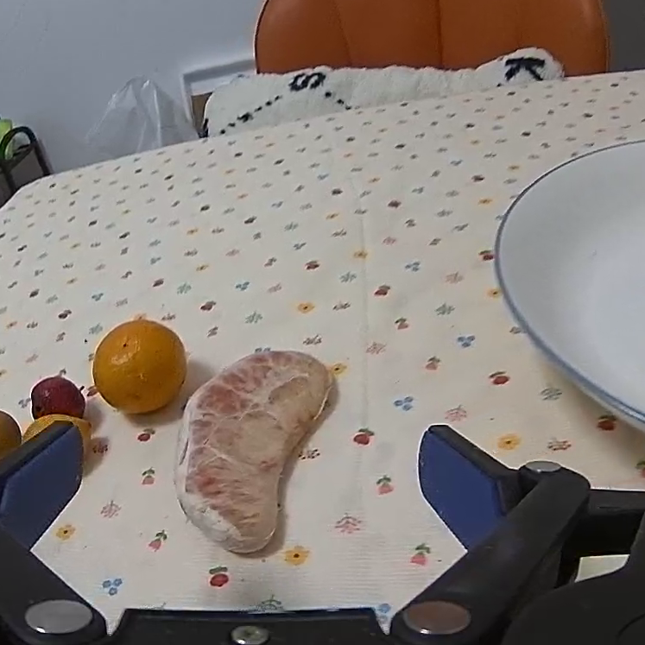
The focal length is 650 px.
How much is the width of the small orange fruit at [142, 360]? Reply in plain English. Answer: The small orange fruit at [142, 360] has a width of 3.8cm.
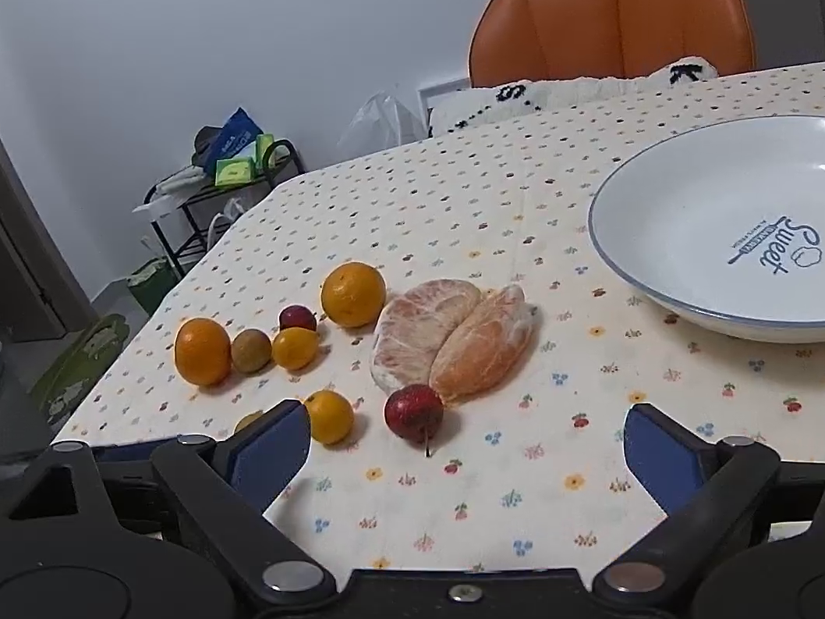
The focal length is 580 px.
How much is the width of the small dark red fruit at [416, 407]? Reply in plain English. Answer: The small dark red fruit at [416, 407] has a width of 2.6cm.
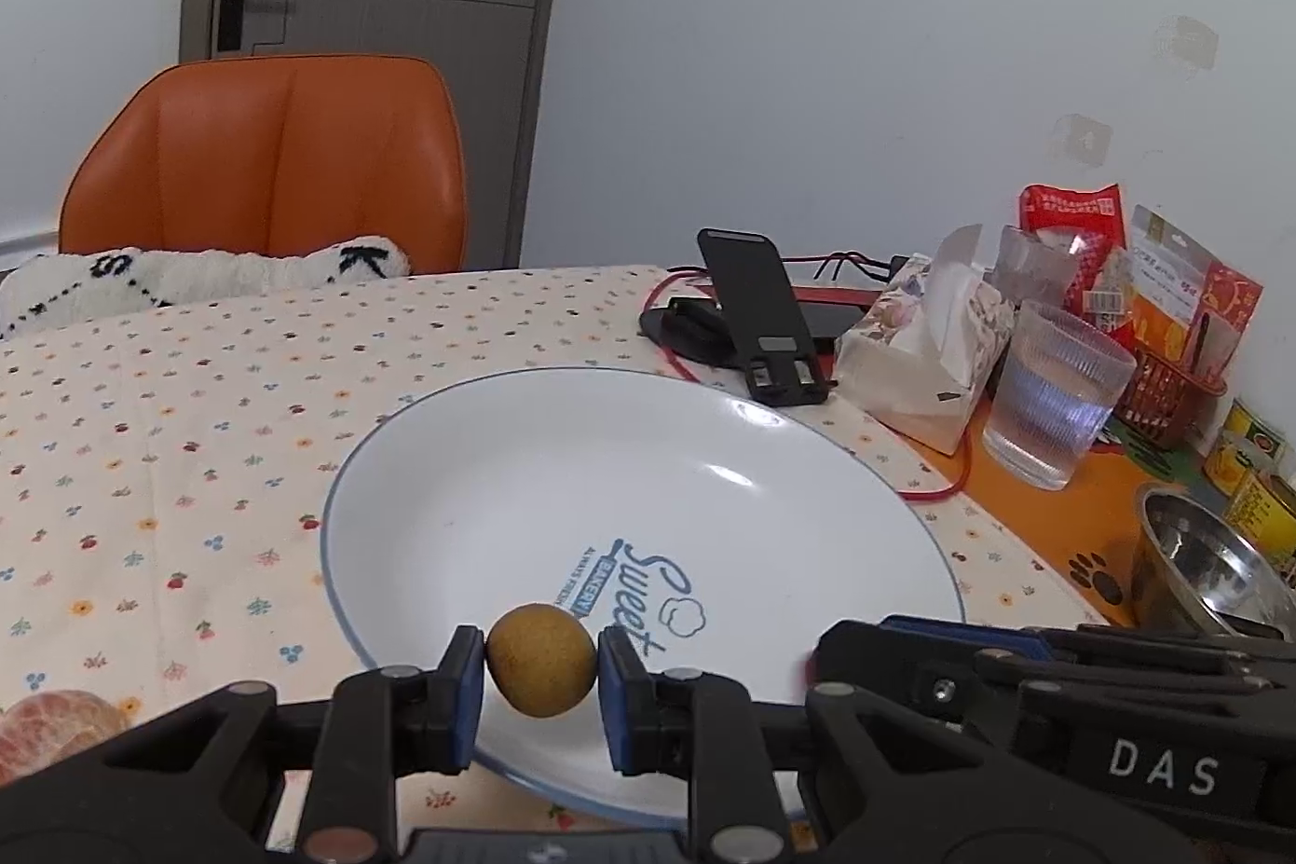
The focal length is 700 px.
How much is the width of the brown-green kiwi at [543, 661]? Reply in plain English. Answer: The brown-green kiwi at [543, 661] has a width of 2.3cm.
